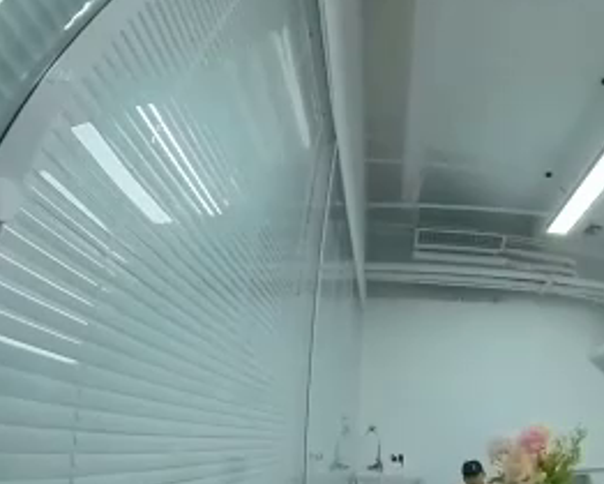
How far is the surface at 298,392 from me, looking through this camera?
106.7 cm, roughly.

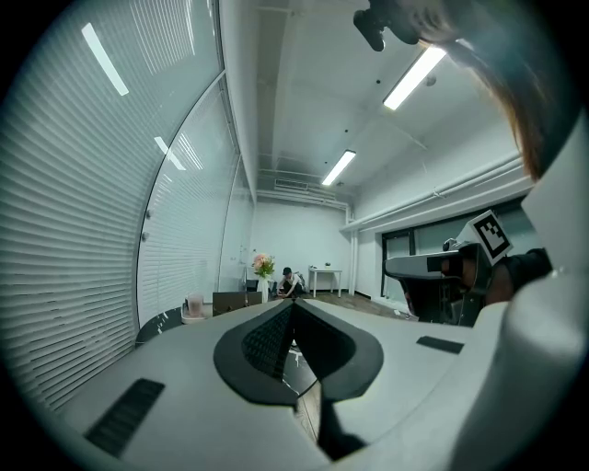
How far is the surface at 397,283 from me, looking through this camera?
277.7 cm, roughly.

